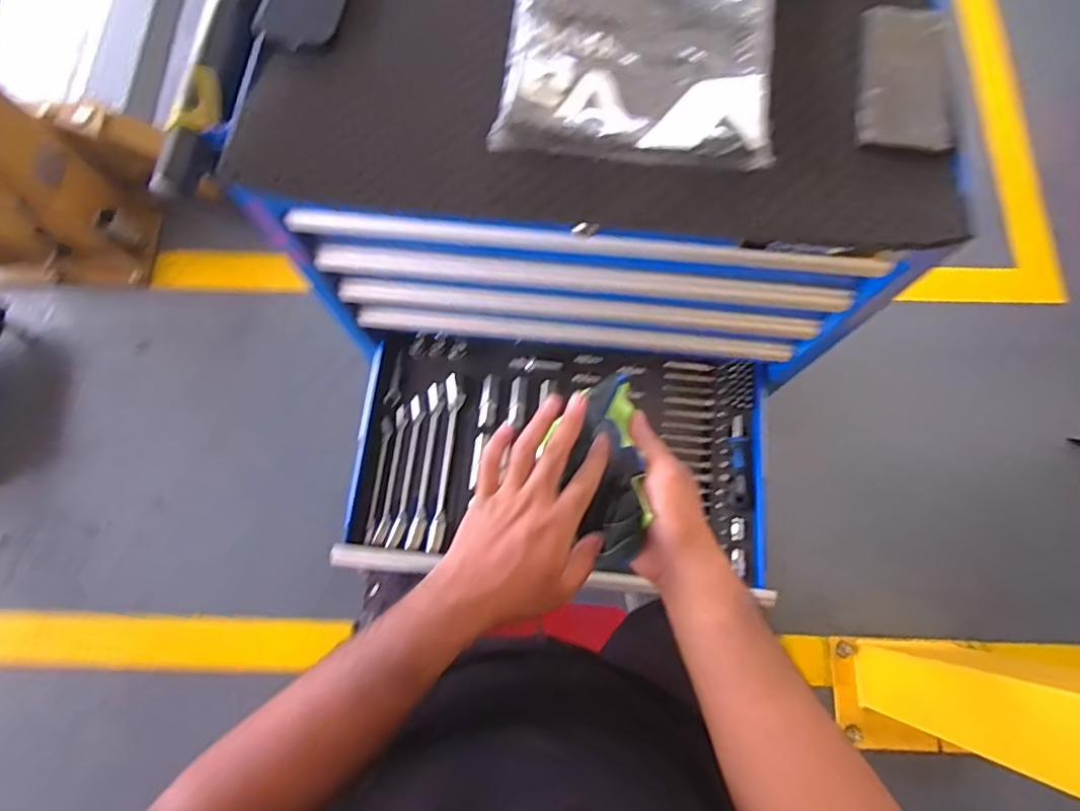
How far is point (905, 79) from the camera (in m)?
0.541
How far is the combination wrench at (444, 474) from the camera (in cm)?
85.3
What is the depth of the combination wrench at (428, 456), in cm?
85.0
